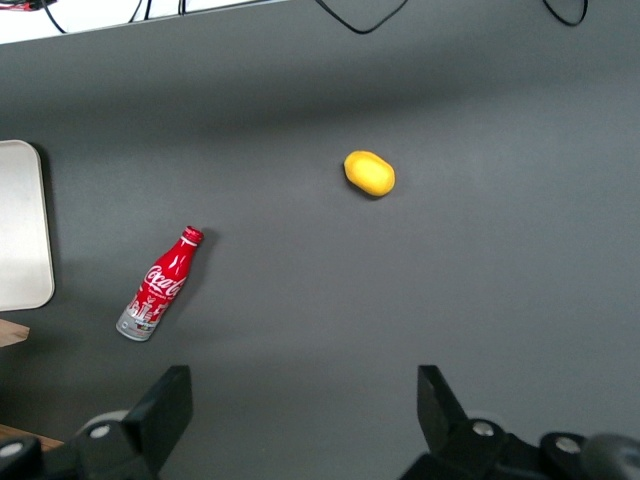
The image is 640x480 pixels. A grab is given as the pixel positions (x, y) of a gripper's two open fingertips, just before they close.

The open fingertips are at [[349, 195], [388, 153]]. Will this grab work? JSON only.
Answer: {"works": true}

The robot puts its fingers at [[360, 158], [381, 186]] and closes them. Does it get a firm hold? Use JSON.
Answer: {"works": false, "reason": "too_narrow"}

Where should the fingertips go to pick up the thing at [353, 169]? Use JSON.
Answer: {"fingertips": [[354, 193], [382, 154]]}

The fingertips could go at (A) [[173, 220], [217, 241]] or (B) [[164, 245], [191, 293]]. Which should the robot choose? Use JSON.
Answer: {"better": "B", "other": "off_balance"}

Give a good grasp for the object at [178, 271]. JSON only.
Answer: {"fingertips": [[143, 271], [190, 292]]}

